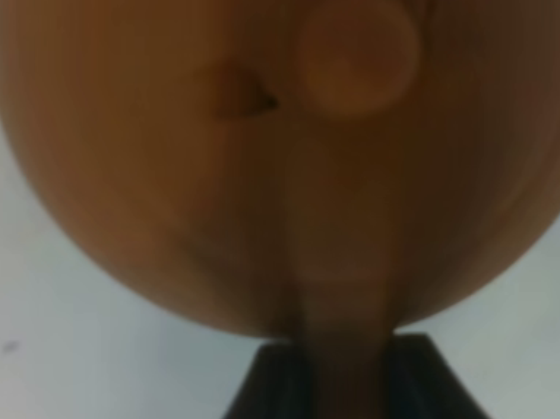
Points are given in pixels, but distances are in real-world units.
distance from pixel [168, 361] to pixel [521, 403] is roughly 14 centimeters
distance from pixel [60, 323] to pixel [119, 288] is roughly 2 centimeters
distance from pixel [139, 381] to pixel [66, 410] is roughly 2 centimeters
